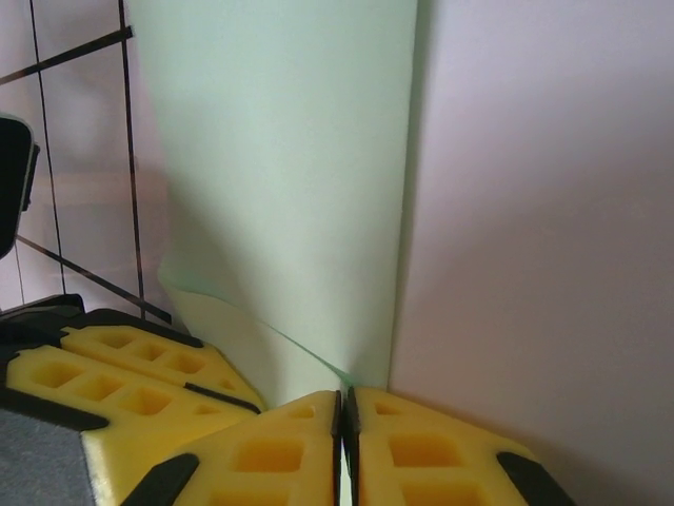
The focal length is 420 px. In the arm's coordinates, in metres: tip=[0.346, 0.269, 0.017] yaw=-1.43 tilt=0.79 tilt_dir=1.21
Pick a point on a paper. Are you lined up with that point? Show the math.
Paper: pixel (284, 158)
Where the gripper would land if lowered vertically: (360, 403)
Error right in the picture: about -0.020 m
Error up in the picture: about 0.057 m
Picture right, in the arm's axes = (cos(yaw), sin(yaw)) = (cos(-1.43), sin(-1.43)) = (0.140, -0.990)
Picture up, in the arm's axes = (-sin(yaw), cos(yaw)) = (0.990, 0.140)
Move = error right * picture right + error up * picture up = -0.020 * (0.140, -0.990) + 0.057 * (0.990, 0.140) = (0.054, 0.028) m
Target = tip + move = (0.346, 0.269) + (0.054, 0.028) = (0.400, 0.297) m
Length of the move = sqrt(0.054^2 + 0.028^2) = 0.061 m
Lined up (within 0.02 m)? 0.061 >= 0.02, so no
